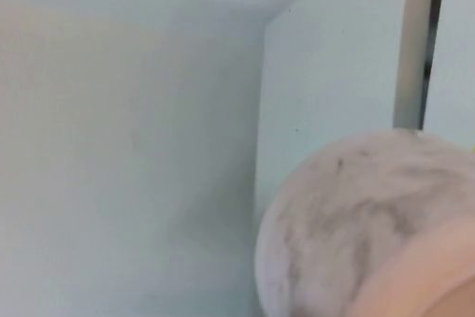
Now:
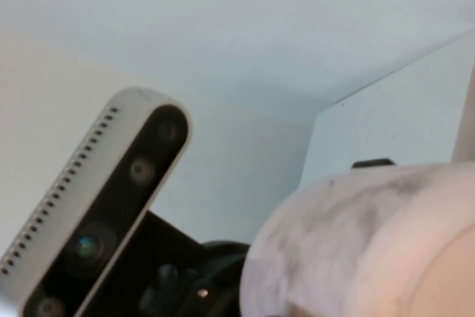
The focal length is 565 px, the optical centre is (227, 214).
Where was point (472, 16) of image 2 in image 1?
out of view
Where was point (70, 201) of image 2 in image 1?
moved
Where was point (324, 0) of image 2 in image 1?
out of view
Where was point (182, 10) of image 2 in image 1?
out of view
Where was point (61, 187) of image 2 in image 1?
moved
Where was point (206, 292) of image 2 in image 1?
moved
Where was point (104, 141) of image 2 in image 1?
moved
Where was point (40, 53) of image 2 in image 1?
out of view
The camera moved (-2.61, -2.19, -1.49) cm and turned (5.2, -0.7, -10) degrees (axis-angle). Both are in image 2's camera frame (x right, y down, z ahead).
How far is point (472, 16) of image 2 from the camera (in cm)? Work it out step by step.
In image 1: out of view, so can't triangulate
Depth by eye: about 69.1 cm
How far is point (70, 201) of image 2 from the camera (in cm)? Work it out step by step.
In image 1: it moved, so can't triangulate
Depth by eye: about 20.7 cm
